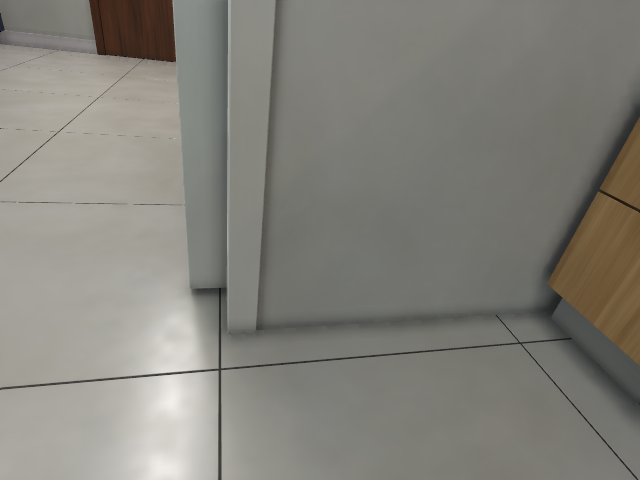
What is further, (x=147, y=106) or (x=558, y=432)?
(x=147, y=106)

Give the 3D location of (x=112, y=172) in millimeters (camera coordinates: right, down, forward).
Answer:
(-688, -224, 1258)

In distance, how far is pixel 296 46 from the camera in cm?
49.0

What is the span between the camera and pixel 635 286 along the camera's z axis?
648 millimetres

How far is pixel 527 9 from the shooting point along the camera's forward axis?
1.734ft

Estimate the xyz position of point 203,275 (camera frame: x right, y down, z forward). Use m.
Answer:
(-0.243, 0.074, 0.790)

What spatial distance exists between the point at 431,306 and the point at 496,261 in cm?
16.3

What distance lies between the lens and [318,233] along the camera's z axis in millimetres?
653

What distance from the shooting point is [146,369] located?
63.4cm

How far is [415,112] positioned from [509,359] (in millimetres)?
530

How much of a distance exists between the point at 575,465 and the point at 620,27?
674mm

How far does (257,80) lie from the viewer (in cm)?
49.5

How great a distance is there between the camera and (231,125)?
51.8 centimetres

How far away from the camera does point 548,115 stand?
2.057 feet

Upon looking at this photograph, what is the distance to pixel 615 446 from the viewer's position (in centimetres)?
62.7

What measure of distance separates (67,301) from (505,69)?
2.873ft

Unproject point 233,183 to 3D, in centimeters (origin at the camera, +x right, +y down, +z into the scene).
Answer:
(-12.8, -8.4, 56.3)

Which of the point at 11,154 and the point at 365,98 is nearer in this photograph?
the point at 365,98

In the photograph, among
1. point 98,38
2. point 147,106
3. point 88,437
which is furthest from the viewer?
point 98,38

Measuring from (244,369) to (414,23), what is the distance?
59.6cm

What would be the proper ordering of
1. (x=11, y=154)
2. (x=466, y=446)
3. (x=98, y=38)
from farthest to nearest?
1. (x=98, y=38)
2. (x=11, y=154)
3. (x=466, y=446)

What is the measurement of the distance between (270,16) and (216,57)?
0.16m
